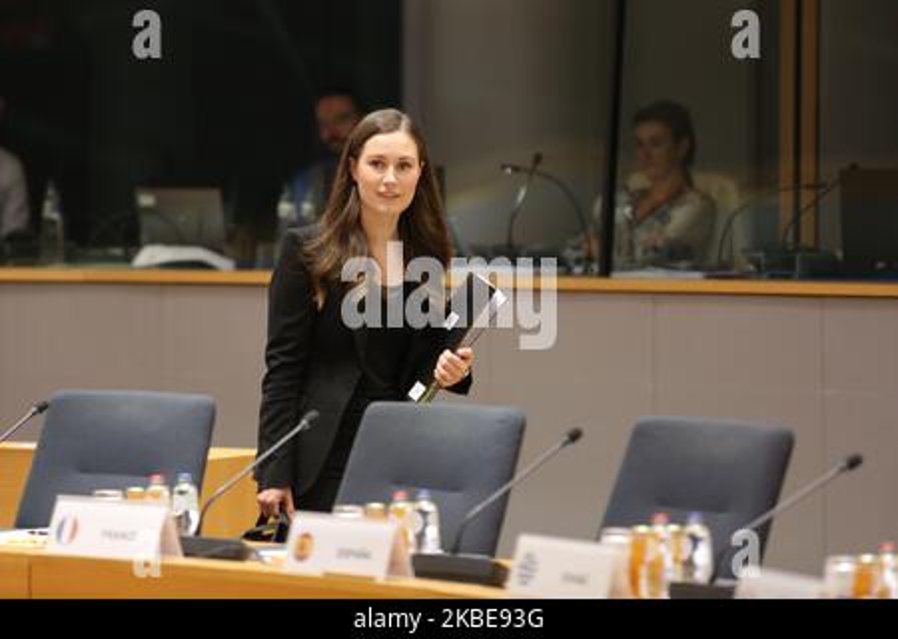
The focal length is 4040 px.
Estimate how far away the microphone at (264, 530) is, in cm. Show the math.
Opposite edges: (180, 535), (318, 415)
Actual span across the view ≈ 34.7 cm
Span in the image = sqrt((318 - 180)^2 + (535 - 415)^2) = 183 px
Distance from the camera = focal length * actual span / span in the image = 4040 * 34.7 / 183 = 766.1 cm
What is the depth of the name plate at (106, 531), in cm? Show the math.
Opposite edges: (49, 523), (178, 535)
Actual span across the view ≈ 24.1 cm
Span in the image = sqrt((178 - 49)^2 + (535 - 523)^2) = 130 px
Distance from the camera = focal length * actual span / span in the image = 4040 * 24.1 / 130 = 749.0 cm
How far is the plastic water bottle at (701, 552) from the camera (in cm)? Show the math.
Opposite edges: (697, 513), (700, 582)
Actual span across the view ≈ 12.5 cm
Span in the image = sqrt((700 - 697)^2 + (582 - 513)^2) = 69 px
Distance from the camera = focal length * actual span / span in the image = 4040 * 12.5 / 69 = 731.9 cm
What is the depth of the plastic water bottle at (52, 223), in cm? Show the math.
Opposite edges: (50, 182), (50, 264)
Actual span across the view ≈ 36.3 cm
Span in the image = 264 - 182 = 82 px
Distance from the camera = focal length * actual span / span in the image = 4040 * 36.3 / 82 = 1788.4 cm
